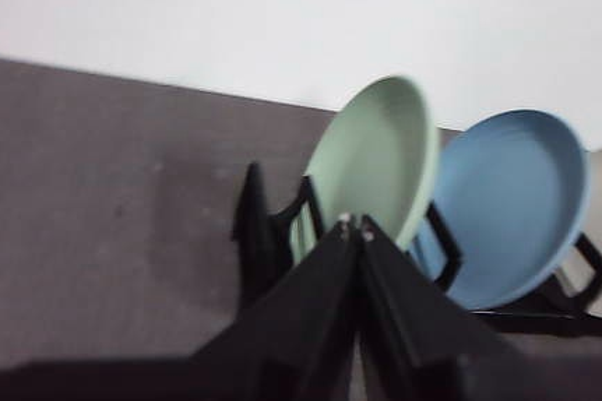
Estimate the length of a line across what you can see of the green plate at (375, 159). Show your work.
True span ≈ 11.6 cm
Edge pixels: (360, 214), (396, 77)
Span in the image = √((396 - 360)² + (214 - 77)²) = 142 px
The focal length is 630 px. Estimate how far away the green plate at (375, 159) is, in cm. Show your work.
Depth = focal length · true span / span in the image = 630 · 11.6 / 142 = 51.5 cm
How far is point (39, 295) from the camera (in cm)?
43.3
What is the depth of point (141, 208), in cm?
55.3
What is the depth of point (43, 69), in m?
0.715
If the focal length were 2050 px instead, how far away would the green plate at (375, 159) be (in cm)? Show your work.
Depth = focal length · true span / span in the image = 2050 · 11.6 / 142 = 167.5 cm
